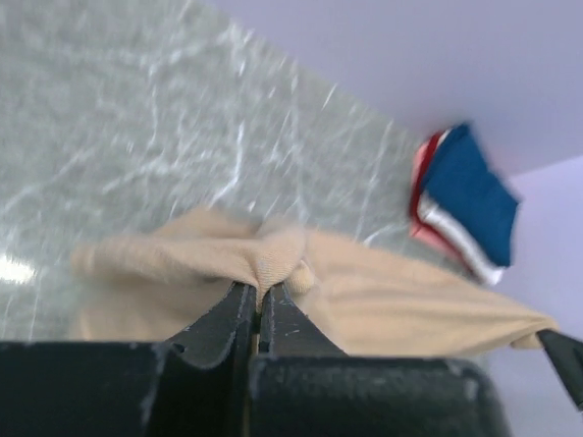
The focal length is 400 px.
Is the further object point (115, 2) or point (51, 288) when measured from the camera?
point (115, 2)

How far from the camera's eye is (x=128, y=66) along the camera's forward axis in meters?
0.51

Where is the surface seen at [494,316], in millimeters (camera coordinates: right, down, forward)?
(223, 108, 438)

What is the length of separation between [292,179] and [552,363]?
404 mm

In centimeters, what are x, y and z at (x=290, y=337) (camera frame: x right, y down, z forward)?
(0.0, 2.5, 8.3)

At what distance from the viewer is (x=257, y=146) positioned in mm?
597

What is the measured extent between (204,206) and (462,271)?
0.58m

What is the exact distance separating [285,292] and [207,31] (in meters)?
0.57

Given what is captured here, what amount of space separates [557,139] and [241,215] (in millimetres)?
664

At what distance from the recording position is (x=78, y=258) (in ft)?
1.36

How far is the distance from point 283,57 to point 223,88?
0.15 m

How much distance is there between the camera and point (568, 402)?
2.323ft

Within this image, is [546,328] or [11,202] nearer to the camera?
[11,202]

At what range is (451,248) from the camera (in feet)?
2.58

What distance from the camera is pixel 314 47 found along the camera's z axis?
66.1 centimetres

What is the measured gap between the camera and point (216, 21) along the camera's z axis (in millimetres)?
607

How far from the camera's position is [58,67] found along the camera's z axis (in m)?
0.45

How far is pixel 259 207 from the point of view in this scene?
1.878ft

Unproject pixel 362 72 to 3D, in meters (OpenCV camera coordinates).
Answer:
(0.123, -0.253, 0.701)

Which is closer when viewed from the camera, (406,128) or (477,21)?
(477,21)

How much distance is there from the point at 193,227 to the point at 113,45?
0.25 meters

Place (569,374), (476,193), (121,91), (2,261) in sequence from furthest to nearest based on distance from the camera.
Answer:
(476,193) > (121,91) > (569,374) > (2,261)

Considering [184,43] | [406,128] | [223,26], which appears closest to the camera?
[184,43]
